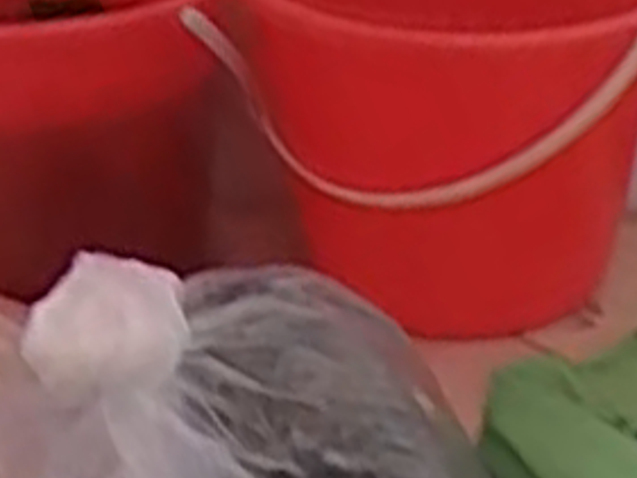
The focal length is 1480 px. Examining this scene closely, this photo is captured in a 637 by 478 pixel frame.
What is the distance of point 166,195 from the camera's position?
716 mm

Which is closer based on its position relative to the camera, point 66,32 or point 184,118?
point 66,32

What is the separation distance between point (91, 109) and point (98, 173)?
0.053 m

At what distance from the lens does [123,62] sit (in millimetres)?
600

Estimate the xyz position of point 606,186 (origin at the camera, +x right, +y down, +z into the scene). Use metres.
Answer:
(0.119, -0.022, 0.607)

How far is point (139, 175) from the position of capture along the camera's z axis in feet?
2.259

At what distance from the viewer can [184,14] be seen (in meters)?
0.579

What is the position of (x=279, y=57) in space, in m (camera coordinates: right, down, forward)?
(-0.013, -0.066, 0.551)

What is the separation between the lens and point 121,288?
1.556 feet

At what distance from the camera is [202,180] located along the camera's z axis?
0.717m

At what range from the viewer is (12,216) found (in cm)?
68.6

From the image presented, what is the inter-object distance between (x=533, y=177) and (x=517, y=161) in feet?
0.039

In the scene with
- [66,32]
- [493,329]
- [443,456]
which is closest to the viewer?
[443,456]

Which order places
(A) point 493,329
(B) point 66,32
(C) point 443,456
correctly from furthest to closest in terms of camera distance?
(A) point 493,329 > (B) point 66,32 > (C) point 443,456

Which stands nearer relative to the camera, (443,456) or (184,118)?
(443,456)

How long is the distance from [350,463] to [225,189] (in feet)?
1.042

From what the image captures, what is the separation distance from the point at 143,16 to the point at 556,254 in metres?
0.192

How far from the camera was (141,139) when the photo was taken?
664mm

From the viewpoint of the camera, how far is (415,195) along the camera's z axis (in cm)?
57.1

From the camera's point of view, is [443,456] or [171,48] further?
[171,48]

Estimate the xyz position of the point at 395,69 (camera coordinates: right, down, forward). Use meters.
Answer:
(0.029, -0.063, 0.550)

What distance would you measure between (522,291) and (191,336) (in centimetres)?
19.7
